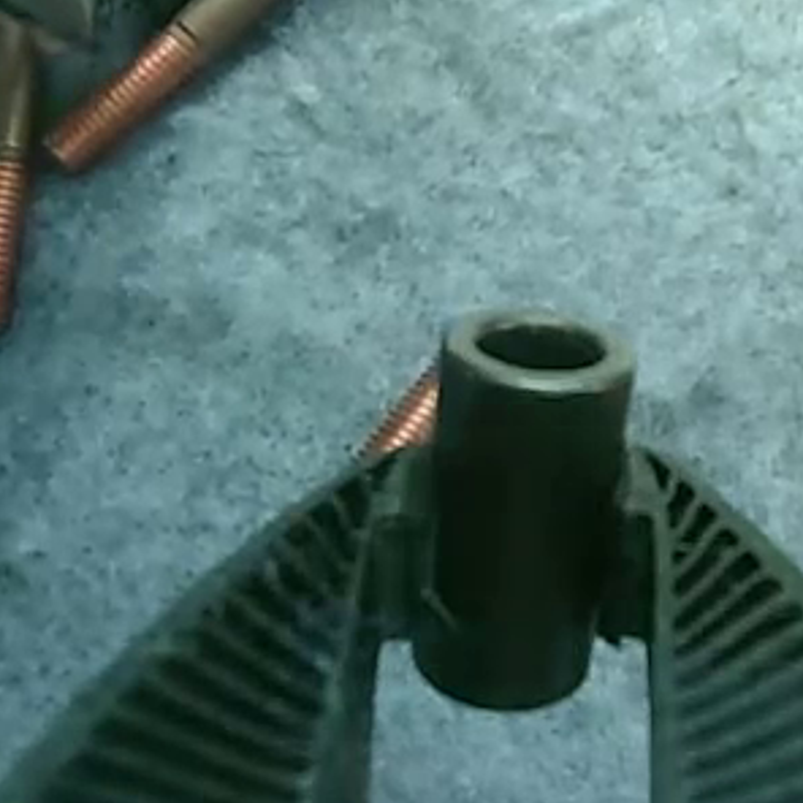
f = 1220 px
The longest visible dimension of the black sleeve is 39 mm.
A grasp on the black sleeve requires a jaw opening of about 19 mm.
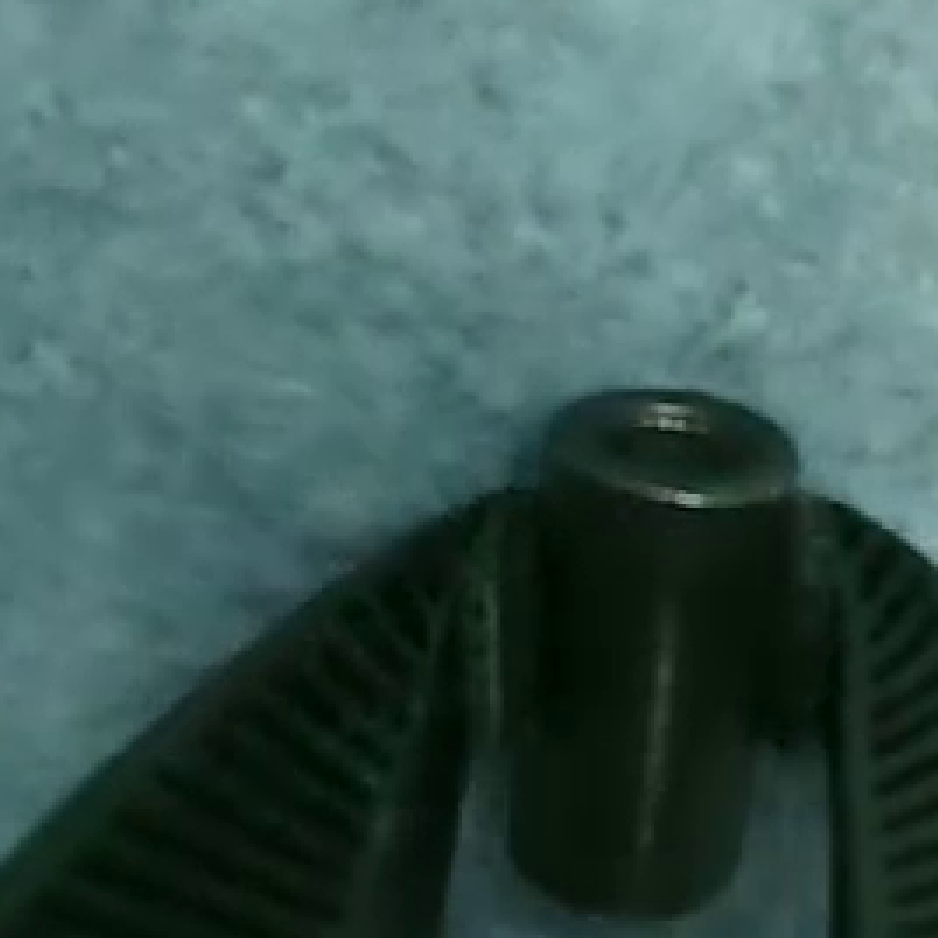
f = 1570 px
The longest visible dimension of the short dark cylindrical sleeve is 36 mm.
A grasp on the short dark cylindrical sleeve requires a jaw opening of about 17 mm.
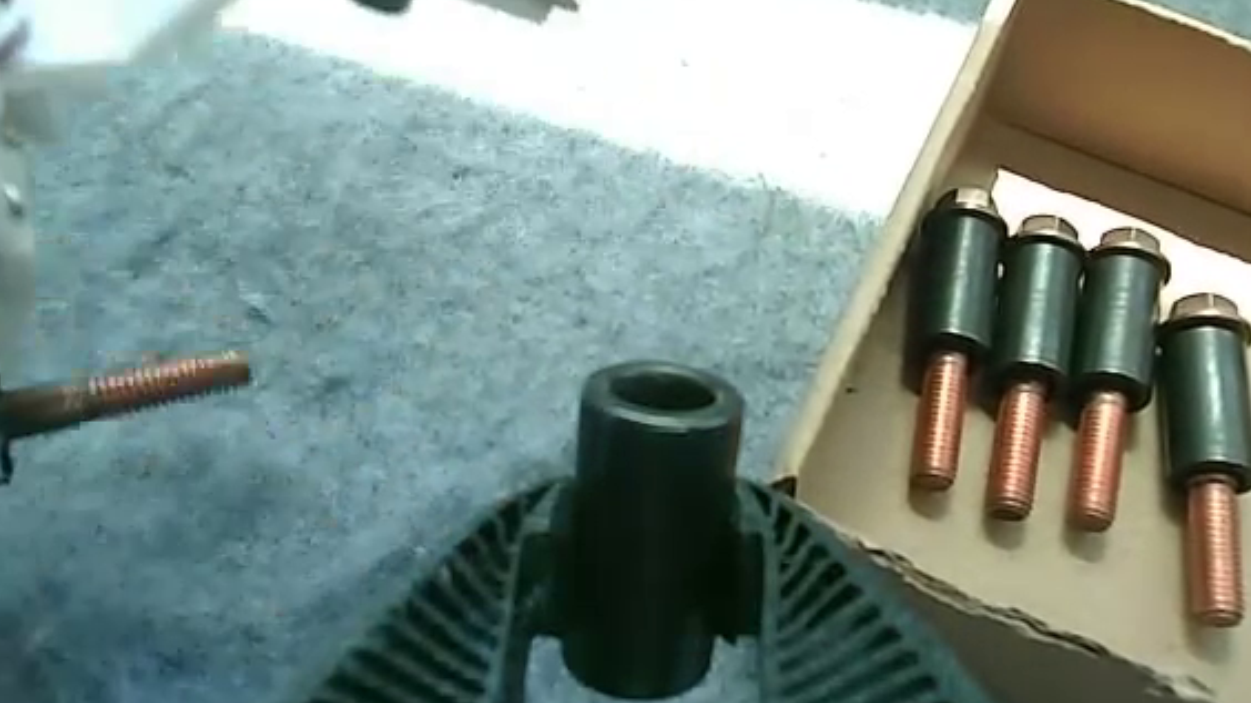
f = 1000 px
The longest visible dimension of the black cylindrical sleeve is 40 mm.
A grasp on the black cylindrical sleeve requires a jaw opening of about 20 mm.
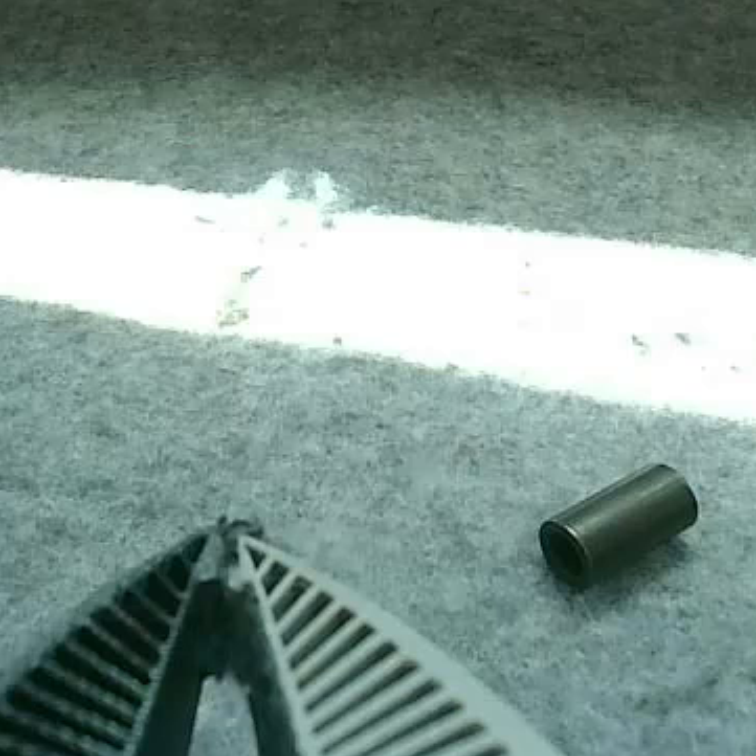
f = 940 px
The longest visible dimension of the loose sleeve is 38 mm.
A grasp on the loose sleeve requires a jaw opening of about 18 mm.
